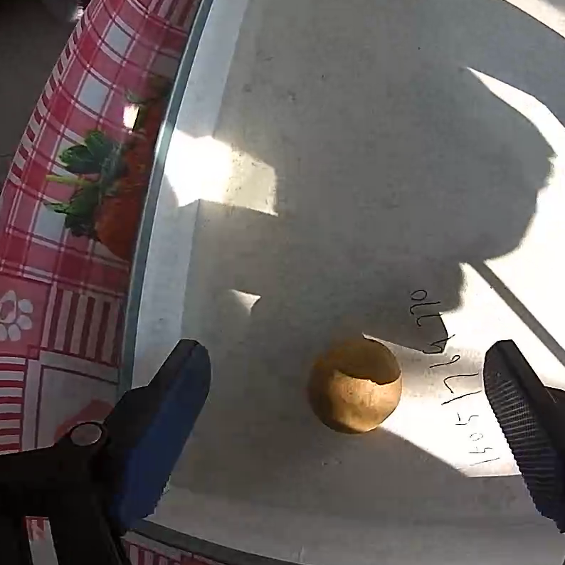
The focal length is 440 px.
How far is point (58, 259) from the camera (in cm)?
13.9
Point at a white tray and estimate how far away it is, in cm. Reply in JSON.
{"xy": [413, 97], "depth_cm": 16.2}
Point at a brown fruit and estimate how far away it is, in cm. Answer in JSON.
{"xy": [354, 385], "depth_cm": 11.3}
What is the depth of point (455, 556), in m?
0.105
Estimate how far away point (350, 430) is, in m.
0.113
